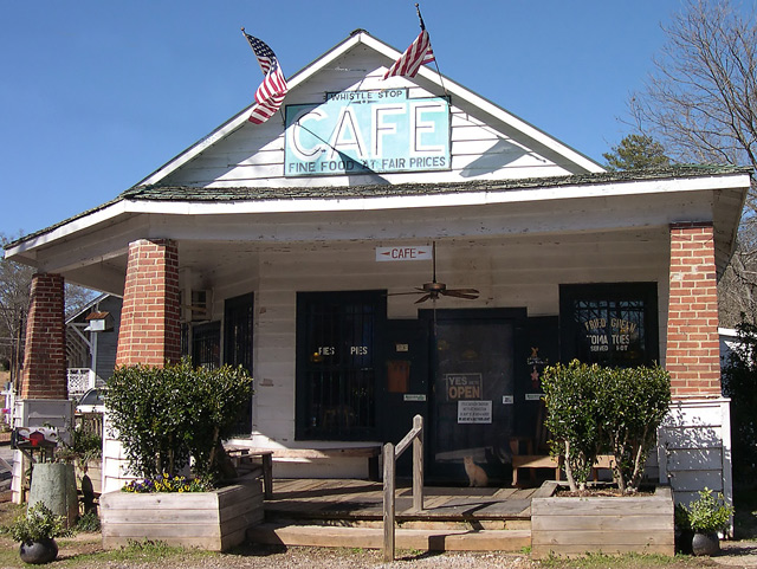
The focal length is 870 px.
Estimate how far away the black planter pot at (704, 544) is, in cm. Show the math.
Edges: (691, 544), (719, 544)
Physical size: about 23.8 cm
Size in pixels = 719 - 691 = 28 px
Depth = focal length * physical size / size in pixels = 870 * 23.8 / 28 = 739.5 cm
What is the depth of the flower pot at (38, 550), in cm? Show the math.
Edges: (19, 555), (58, 549)
Physical size: about 35.8 cm
Size in pixels = sqrt((58 - 19)^2 + (555 - 549)^2) = 39 px
Depth = focal length * physical size / size in pixels = 870 * 35.8 / 39 = 798.6 cm
